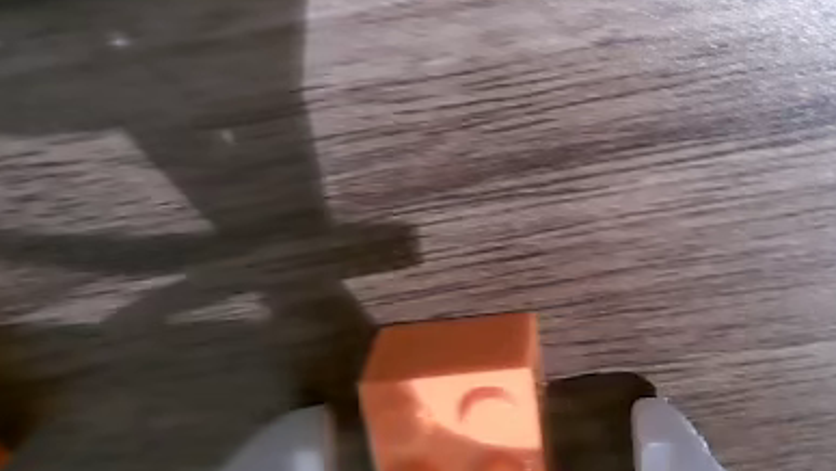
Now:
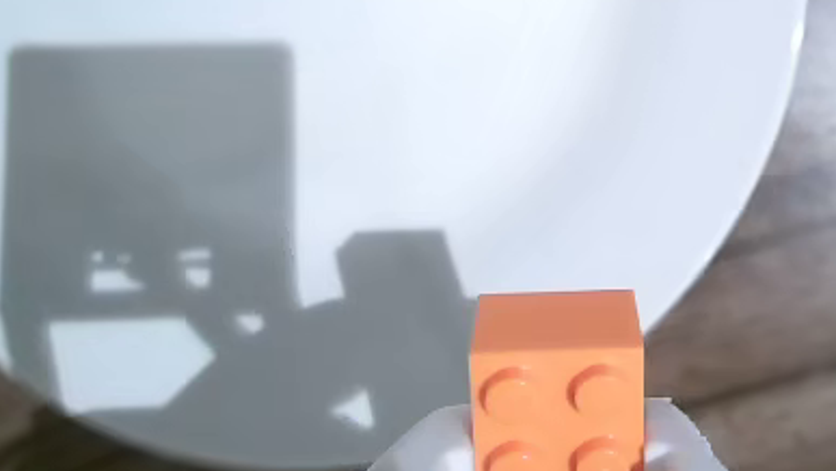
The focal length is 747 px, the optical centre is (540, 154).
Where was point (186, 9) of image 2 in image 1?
out of view
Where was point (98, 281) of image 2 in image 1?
out of view
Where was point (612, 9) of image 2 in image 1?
out of view
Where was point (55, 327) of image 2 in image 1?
out of view
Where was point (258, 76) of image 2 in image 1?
out of view
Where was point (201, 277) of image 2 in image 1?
out of view
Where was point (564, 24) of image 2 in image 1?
out of view
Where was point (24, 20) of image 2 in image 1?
out of view
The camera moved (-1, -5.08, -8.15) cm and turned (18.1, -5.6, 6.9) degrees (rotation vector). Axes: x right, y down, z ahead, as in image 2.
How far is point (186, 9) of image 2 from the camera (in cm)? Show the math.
Same point in image 1: out of view, so can't triangulate
Depth ~ 16.8 cm
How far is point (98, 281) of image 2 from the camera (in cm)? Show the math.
Same point in image 1: out of view, so can't triangulate
Depth ~ 14.8 cm
